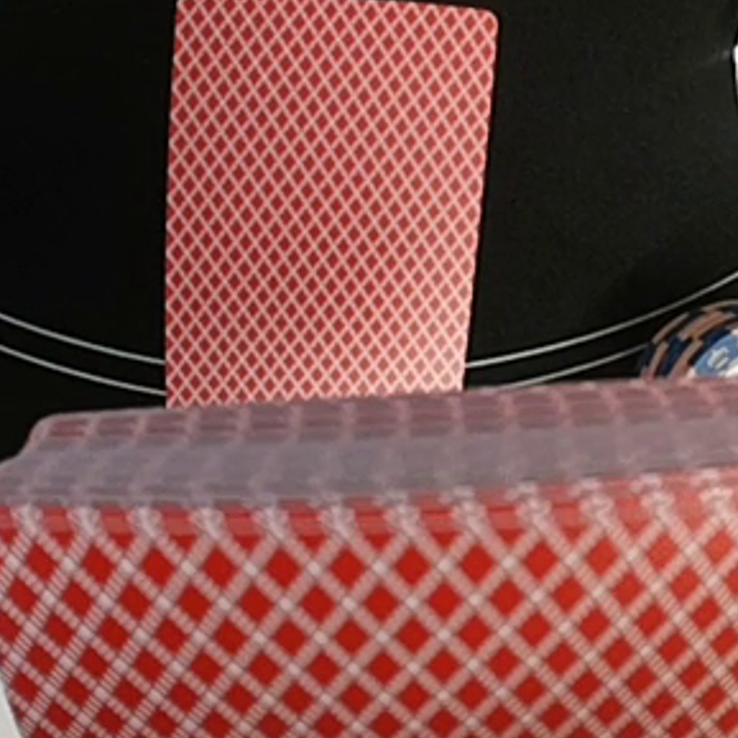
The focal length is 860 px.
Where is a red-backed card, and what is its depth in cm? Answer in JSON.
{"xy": [328, 111], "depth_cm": 16.5}
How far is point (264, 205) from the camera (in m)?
0.168
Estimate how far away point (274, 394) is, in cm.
18.0
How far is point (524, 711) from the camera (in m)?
0.054
